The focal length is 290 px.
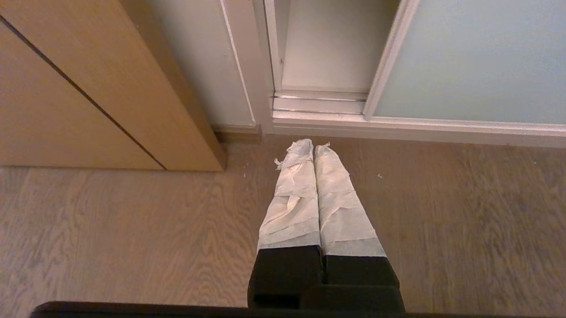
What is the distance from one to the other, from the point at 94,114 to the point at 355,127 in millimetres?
602

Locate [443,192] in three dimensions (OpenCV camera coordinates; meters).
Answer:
(0.416, 0.077, 0.744)

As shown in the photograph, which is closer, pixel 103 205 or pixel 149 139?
pixel 149 139

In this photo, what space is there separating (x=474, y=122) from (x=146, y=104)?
77.5 cm

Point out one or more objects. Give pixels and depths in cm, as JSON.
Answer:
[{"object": "floor", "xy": [110, 229], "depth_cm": 73.8}]

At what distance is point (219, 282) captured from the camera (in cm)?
67.8

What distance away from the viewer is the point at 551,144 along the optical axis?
0.77 metres

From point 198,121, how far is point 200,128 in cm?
1.8

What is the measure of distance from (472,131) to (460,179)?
0.13 meters

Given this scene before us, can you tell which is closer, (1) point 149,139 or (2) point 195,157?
(1) point 149,139

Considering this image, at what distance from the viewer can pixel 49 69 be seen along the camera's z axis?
41.1 centimetres

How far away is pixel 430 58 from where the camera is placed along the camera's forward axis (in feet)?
1.81

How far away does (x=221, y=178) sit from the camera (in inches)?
30.84

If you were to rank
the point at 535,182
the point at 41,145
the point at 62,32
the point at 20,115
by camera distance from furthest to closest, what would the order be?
the point at 535,182, the point at 41,145, the point at 20,115, the point at 62,32

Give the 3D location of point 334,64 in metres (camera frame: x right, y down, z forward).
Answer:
(0.147, -0.288, 0.830)

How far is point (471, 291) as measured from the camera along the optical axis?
0.65 m

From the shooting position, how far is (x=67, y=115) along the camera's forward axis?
1.726ft

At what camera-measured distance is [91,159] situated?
722 millimetres
